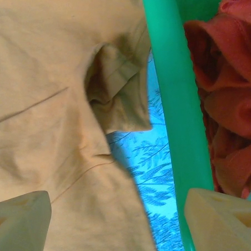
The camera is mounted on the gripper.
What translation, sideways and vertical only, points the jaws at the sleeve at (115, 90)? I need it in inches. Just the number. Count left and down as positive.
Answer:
(+0.1, -0.5)
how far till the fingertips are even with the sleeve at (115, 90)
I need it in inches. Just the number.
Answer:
4.6
